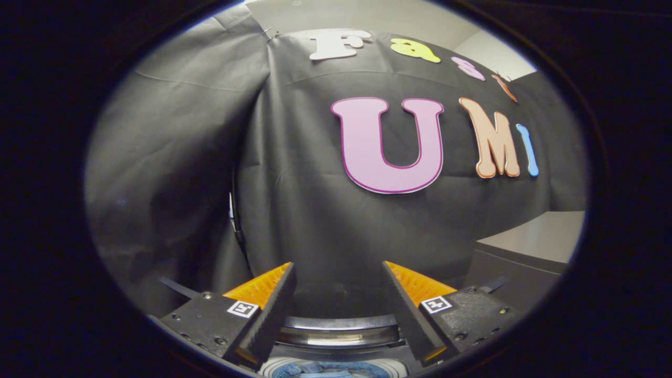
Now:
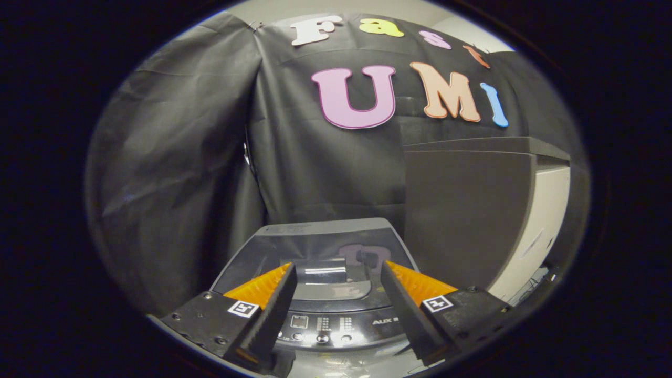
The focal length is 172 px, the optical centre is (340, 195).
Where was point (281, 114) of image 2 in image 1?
[283, 159]
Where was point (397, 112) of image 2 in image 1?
[443, 170]
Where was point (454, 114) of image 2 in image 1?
[501, 170]
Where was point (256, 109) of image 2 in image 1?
[249, 148]
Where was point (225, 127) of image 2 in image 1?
[199, 170]
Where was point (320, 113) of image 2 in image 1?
[340, 164]
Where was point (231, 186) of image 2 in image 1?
[207, 256]
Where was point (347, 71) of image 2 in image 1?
[383, 103]
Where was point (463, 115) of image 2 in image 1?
[508, 170]
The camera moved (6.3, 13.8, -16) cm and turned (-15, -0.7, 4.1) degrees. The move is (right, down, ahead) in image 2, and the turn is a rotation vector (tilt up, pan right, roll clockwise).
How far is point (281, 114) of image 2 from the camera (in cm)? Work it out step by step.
In image 1: (283, 159)
Lens distortion: too large to triangulate
Depth by eye ≈ 51.6 cm
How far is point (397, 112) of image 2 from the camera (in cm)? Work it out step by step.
In image 1: (443, 170)
Lens distortion: too large to triangulate
Depth by eye ≈ 49.1 cm
